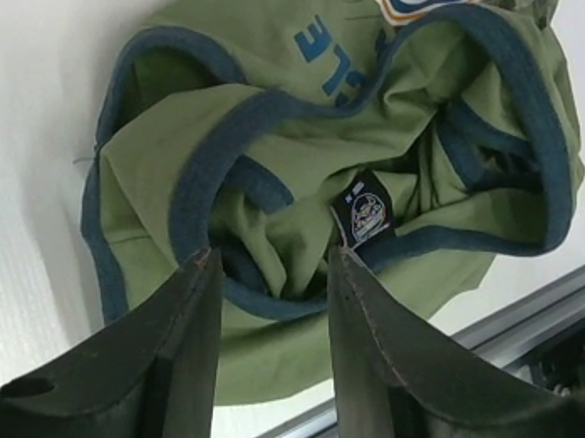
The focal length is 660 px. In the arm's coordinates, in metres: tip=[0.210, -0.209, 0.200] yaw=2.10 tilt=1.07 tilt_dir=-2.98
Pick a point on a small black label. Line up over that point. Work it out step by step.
Small black label: pixel (362, 210)
Where the gripper would land: (83, 249)
Error right in the picture: about 0.129 m
Error up in the picture: about 0.016 m
Picture right, in the arm's axes = (cos(yaw), sin(yaw)) = (cos(2.10), sin(2.10)) = (-0.505, 0.863)
Picture up, in the arm's axes = (-sin(yaw), cos(yaw)) = (-0.863, -0.505)
Move = error right * picture right + error up * picture up = 0.129 * (-0.505, 0.863) + 0.016 * (-0.863, -0.505) = (-0.079, 0.103) m
Goal = tip + move = (0.210, -0.209) + (-0.079, 0.103) = (0.131, -0.106) m
Length of the move = sqrt((-0.079)^2 + 0.103^2) = 0.130 m
Lined up before the move (within 0.02 m)? 0.130 >= 0.02, so no
